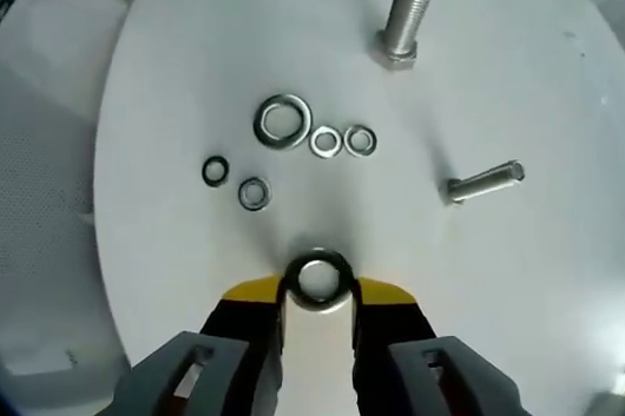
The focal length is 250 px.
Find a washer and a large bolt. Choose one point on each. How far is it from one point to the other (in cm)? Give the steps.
Washer: at (285, 100), depth ≈ 14.7 cm
Large bolt: at (393, 51), depth ≈ 13.6 cm
Gap in the image plane ≈ 7.3 cm
Depth gap = 14.7 − 13.6 = 1.1 cm
Distance = √(gap in the image plane² + depth gap²) = √(7.3² + 1.1²) = 7.4 cm
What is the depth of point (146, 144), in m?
0.148
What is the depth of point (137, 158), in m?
0.146
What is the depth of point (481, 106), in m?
0.141
